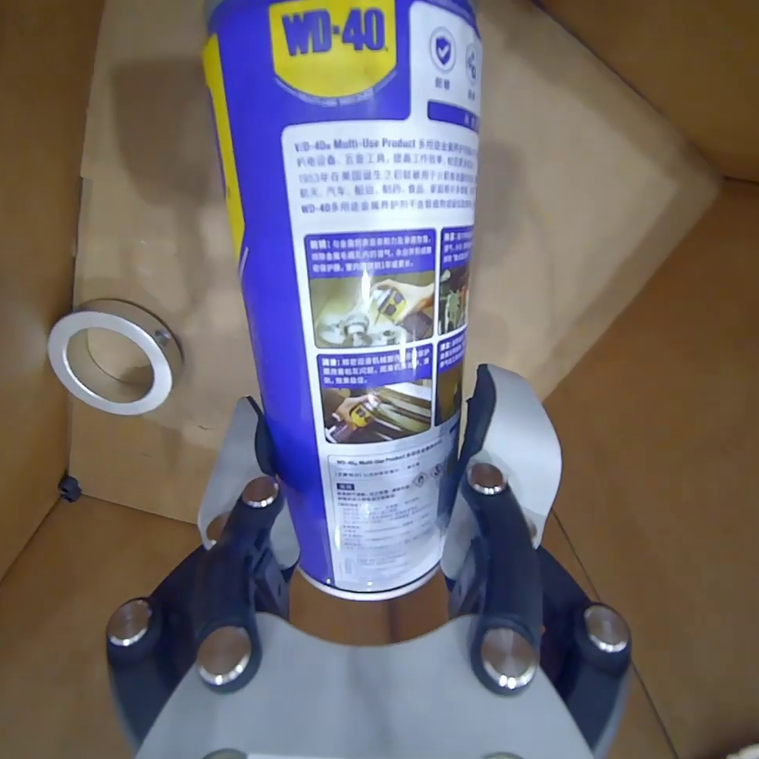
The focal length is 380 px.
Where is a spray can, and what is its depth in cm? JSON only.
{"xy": [355, 235], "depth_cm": 6.9}
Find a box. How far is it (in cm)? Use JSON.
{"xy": [676, 391], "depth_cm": 13.1}
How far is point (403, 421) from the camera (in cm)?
8.9
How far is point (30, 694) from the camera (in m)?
0.16
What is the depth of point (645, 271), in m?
0.15
